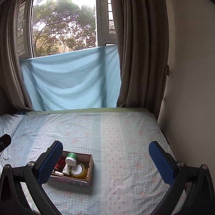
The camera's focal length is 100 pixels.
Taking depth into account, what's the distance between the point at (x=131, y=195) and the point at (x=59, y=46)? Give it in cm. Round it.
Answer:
About 149 centimeters.
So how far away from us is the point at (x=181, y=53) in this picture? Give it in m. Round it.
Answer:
Estimated at 0.59 meters.
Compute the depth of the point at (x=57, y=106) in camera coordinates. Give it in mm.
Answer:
I'd estimate 1289 millimeters.
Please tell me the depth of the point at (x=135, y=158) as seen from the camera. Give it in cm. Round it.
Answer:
It's about 60 centimeters away.
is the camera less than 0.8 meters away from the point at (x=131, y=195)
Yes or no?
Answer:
yes
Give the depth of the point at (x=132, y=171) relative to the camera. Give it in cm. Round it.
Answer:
It's 52 centimeters away.
